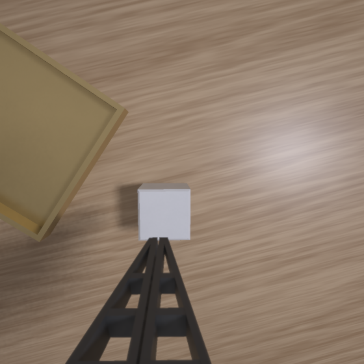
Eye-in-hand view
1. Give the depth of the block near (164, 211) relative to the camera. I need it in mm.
roughly 133mm
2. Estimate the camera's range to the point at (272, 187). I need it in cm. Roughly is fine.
roughly 16cm
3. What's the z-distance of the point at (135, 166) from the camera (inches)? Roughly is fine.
roughly 6in
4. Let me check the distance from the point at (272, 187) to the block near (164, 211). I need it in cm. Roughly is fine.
roughly 8cm
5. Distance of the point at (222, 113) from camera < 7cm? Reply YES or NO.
NO
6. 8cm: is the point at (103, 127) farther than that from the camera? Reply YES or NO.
YES
